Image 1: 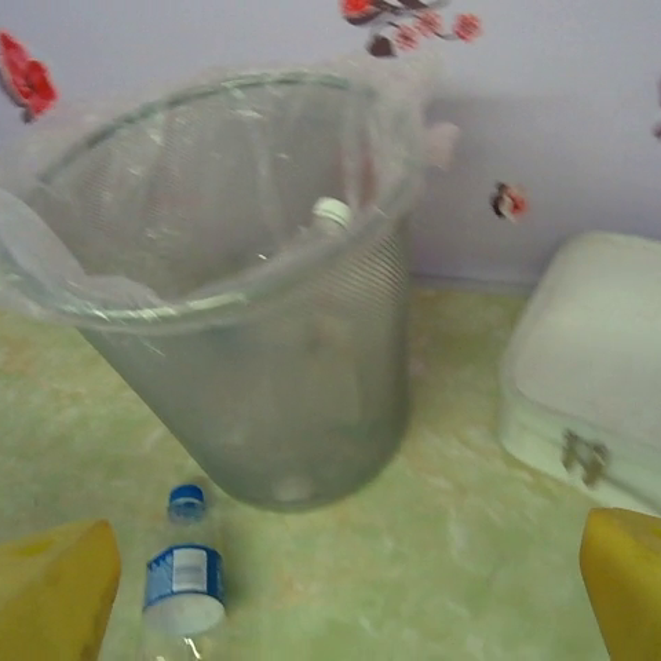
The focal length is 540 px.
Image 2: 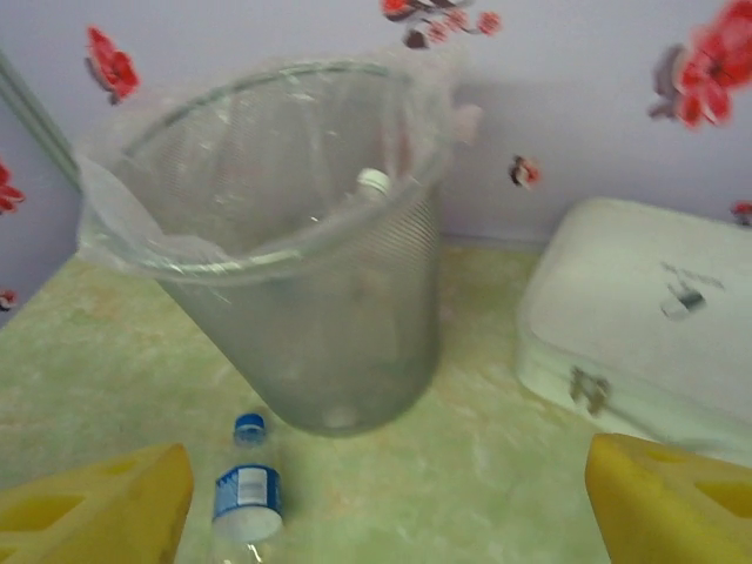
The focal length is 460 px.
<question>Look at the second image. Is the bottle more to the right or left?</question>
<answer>Left</answer>
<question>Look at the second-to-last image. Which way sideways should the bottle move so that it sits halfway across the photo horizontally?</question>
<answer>Right</answer>
